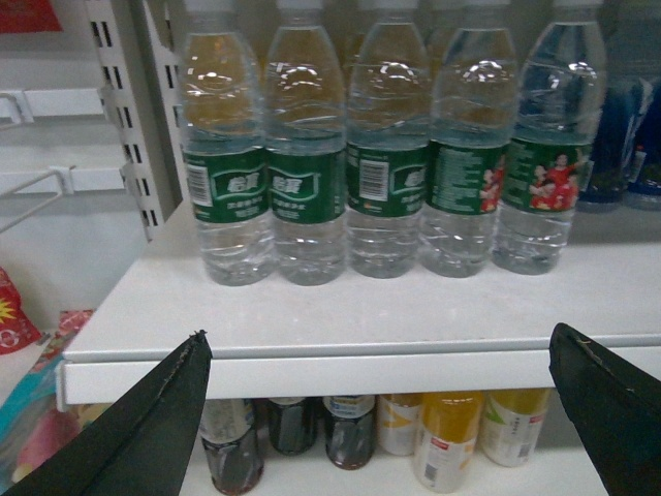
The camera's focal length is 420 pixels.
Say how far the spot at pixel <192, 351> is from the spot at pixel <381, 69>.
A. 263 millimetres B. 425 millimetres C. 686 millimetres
A.
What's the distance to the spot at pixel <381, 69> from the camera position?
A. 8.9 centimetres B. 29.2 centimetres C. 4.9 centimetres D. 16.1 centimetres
B.
